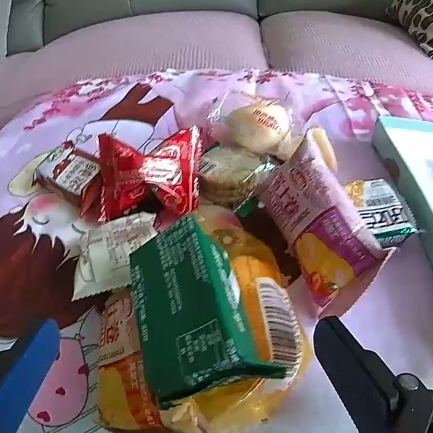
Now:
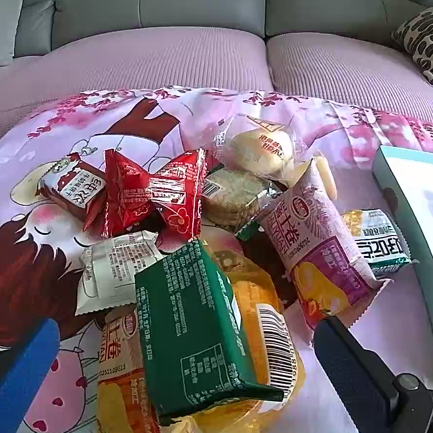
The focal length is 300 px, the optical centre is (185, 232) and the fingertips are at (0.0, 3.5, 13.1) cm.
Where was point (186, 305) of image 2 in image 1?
[180, 281]
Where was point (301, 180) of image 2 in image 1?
[297, 151]
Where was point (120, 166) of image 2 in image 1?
[113, 149]
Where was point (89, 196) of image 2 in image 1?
[85, 181]
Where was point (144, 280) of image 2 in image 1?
[138, 259]
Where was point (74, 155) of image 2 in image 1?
[68, 143]
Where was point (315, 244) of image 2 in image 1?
[316, 215]
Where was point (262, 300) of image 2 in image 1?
[261, 274]
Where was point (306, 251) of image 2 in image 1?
[307, 222]
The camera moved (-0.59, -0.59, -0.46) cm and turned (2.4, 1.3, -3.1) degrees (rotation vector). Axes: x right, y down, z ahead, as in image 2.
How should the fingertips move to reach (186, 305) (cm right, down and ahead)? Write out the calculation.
Same point in image 1: (180, 281)
Lens distortion: small
Corrected for the turn = (180, 281) rotated by (-2.4, -1.3, 3.1) degrees = (170, 294)
Shift in x = 170 - 186 = -16 px
Pixels from centre = 170 - 185 = -15 px
Depth = (focal length × move right - pixels from centre × move ahead) / shift = (300 × (-0.59) - (-15) × (-0.46)) / (-16) = (-177 - 6.9) / (-16) = -183.9 / (-16) = 11.5 cm
Right of the camera = (x - centre x) × depth / focal length = (186 - 185) × 11.5 / 300 = 0.0 cm
Down from the camera = (y - centre y) × depth / focal length = (305 - 232) × 11.5 / 300 = 2.8 cm
Offset = (right, down, depth) - fingertips = (0.0, 2.8, 11.5) - (0.0, 3.5, 13.1) = (0.0, -0.7, -1.6) cm
Between the fingers? maybe
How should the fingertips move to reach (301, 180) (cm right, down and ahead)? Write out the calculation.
Same point in image 1: (297, 151)
Lens distortion: too large to triangulate
Depth by eye ≈ 18.1 cm
Right of the camera ≈ 7.4 cm
Down from the camera ≈ -3.4 cm
Offset = (right, down, depth) - fingertips = (7.4, -3.4, 18.1) - (0.0, 3.5, 13.1) = (7.4, -6.9, 5.0) cm
Between the fingers? no
